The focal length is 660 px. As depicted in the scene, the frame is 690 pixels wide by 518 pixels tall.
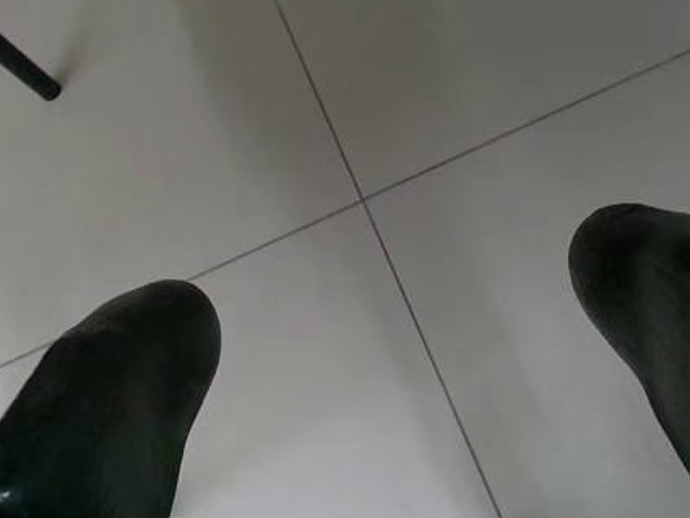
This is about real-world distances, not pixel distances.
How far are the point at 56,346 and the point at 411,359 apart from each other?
63.8 centimetres

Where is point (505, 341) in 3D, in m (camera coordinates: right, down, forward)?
(0.165, 0.085, 0.682)

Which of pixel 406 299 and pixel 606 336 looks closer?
pixel 606 336

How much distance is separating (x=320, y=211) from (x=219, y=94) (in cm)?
21.0

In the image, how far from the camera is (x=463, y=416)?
26.13 inches

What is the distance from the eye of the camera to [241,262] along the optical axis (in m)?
0.768

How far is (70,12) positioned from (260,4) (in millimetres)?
270

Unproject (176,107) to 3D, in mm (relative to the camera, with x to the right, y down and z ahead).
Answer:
(-213, -191, 837)

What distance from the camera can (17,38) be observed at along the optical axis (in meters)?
0.910

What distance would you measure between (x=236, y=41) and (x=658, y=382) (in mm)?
851

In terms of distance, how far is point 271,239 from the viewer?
772 mm

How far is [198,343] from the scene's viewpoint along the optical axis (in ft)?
0.317

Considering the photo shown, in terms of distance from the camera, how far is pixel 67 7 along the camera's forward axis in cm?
91.6

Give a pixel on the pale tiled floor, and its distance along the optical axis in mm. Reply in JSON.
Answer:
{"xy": [470, 62], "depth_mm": 818}

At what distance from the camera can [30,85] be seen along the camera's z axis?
2.712 ft

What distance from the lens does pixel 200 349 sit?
0.098 m

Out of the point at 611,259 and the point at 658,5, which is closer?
the point at 611,259
